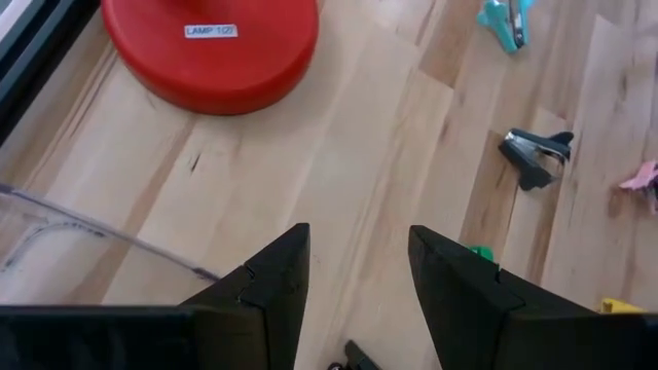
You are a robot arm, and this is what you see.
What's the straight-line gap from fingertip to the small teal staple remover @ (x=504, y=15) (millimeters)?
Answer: 306
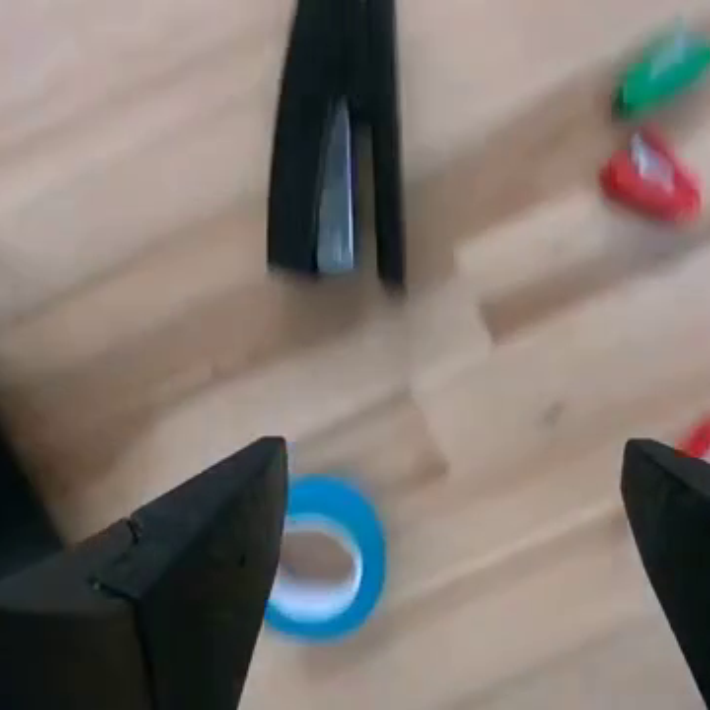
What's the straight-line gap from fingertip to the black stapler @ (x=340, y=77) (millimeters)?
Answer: 177
